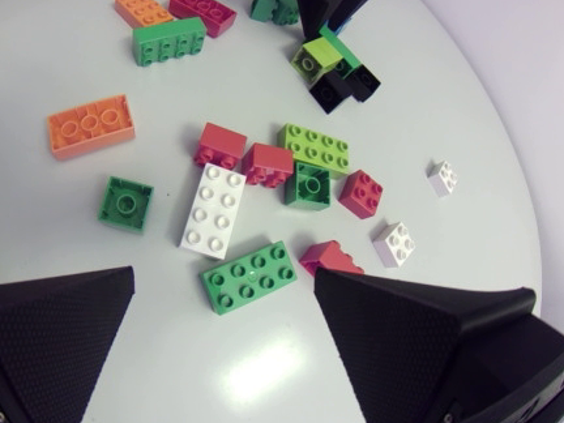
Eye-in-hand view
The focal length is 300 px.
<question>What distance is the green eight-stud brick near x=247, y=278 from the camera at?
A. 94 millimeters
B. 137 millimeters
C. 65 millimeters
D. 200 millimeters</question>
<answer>D. 200 millimeters</answer>
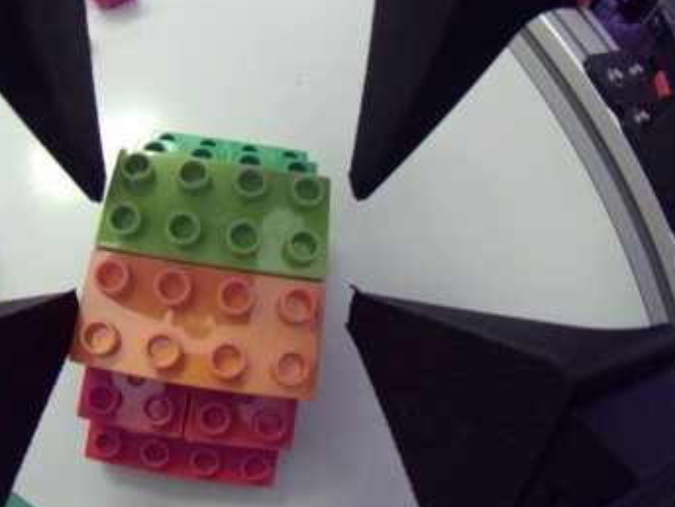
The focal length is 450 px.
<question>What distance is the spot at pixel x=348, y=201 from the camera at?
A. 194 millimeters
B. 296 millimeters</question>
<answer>A. 194 millimeters</answer>
